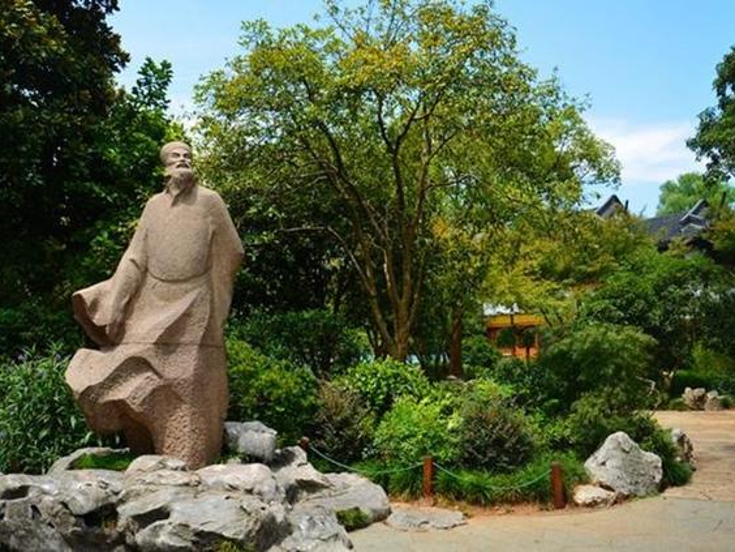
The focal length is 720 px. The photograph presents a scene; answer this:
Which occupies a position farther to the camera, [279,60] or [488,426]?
[279,60]

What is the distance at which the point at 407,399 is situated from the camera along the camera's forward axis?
977cm

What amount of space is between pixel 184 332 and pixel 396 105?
20.9 feet

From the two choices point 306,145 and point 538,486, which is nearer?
point 538,486

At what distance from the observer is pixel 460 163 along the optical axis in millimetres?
13034

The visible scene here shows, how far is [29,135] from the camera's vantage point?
11.5 metres

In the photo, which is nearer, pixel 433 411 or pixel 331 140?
pixel 433 411

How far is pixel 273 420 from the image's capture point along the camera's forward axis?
27.6 ft

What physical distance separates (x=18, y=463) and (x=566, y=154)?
677 inches

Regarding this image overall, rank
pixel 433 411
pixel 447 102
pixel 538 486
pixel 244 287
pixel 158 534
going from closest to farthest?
pixel 158 534, pixel 538 486, pixel 433 411, pixel 447 102, pixel 244 287

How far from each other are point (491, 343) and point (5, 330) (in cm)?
1961

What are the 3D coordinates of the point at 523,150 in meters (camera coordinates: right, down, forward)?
(2.65, -2.13, 12.19)

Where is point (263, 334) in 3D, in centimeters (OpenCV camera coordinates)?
(-178, 101, 1229)

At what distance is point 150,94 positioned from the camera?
44.9ft

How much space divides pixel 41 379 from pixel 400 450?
4098 millimetres

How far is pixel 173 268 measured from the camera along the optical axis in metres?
6.31

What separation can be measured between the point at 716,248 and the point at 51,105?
19904 mm

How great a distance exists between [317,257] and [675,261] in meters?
10.7

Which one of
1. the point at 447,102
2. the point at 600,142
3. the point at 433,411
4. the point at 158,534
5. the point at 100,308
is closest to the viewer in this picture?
the point at 158,534

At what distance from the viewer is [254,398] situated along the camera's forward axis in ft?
27.4

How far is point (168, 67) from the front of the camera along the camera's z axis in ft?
45.3

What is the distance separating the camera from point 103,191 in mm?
12312

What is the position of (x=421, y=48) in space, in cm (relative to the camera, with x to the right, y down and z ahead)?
(81, -341, 1075)
